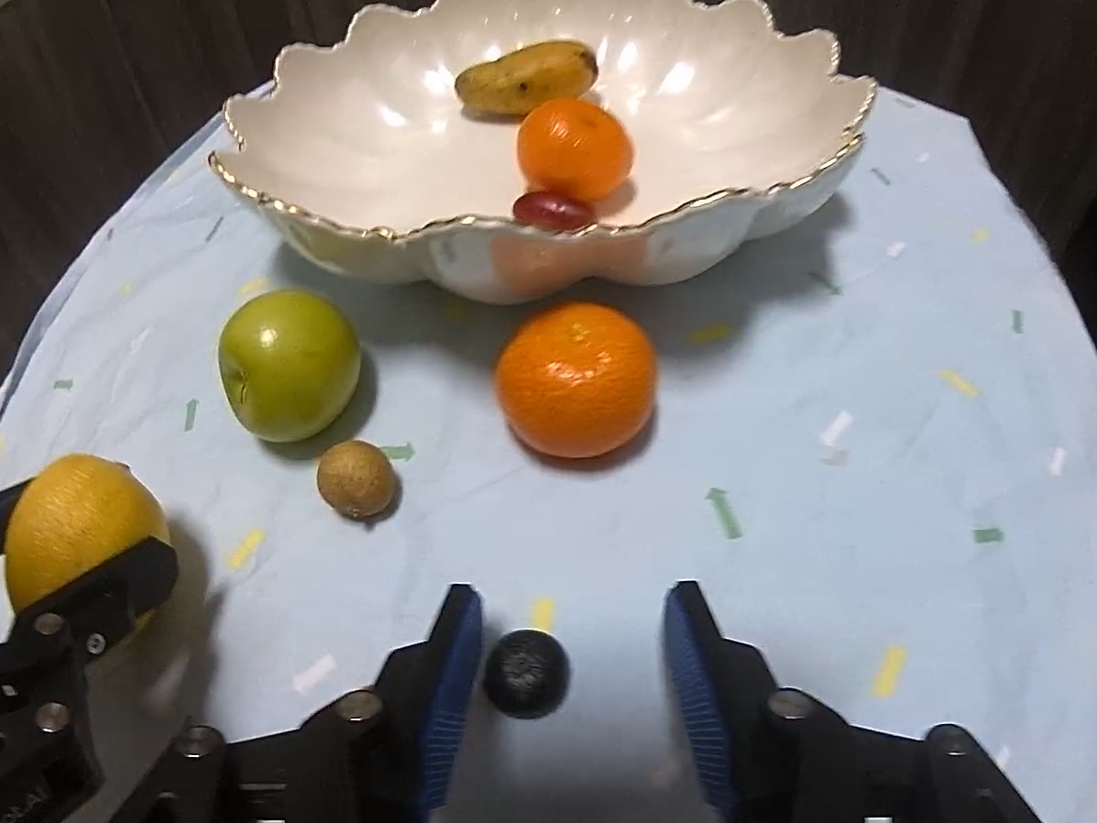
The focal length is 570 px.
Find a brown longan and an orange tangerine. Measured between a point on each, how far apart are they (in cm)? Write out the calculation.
Brown longan: at (356, 479), depth ≈ 14.6 cm
Orange tangerine: at (575, 378), depth ≈ 14.4 cm
Gap in the image plane ≈ 6.5 cm
Depth gap = 14.6 - 14.4 = 0.2 cm
Straight-line distance = √(gap in the image plane² + depth gap²) = √(6.5² + 0.2²) = 6.5 cm
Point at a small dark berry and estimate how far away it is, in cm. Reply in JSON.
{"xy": [525, 672], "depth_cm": 12.4}
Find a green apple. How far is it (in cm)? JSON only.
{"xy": [290, 365], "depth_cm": 14.5}
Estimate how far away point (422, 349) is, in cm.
19.0
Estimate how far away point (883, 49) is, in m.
0.415
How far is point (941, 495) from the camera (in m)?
0.151
